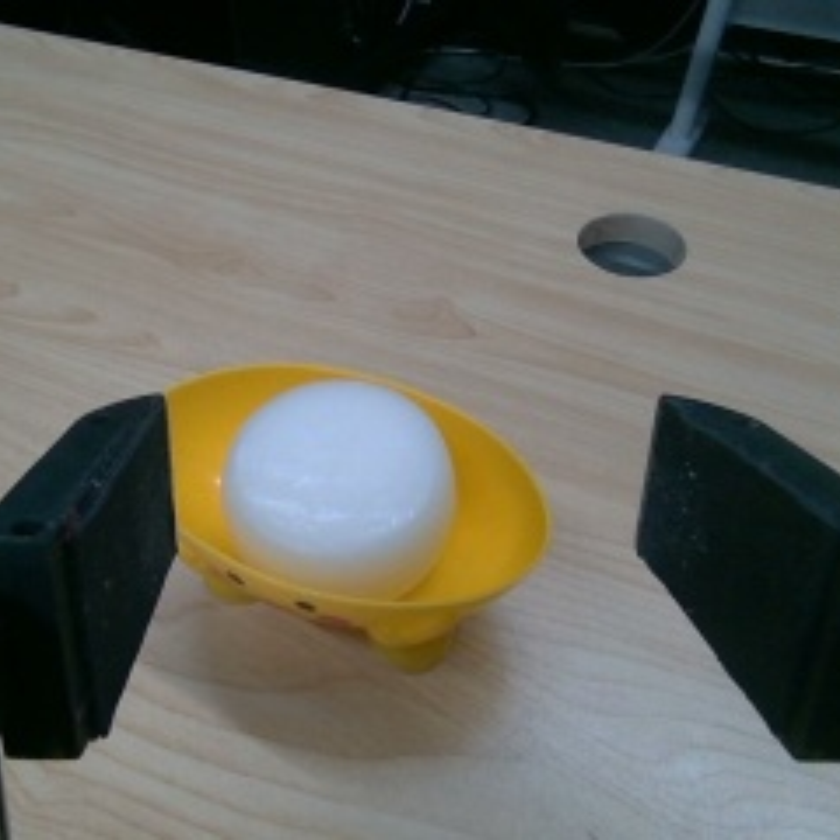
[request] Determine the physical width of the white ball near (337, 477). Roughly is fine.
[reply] 6 cm.
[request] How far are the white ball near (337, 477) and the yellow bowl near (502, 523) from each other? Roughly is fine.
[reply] 5 cm.
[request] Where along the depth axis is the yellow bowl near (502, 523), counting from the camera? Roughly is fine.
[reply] 22 cm.
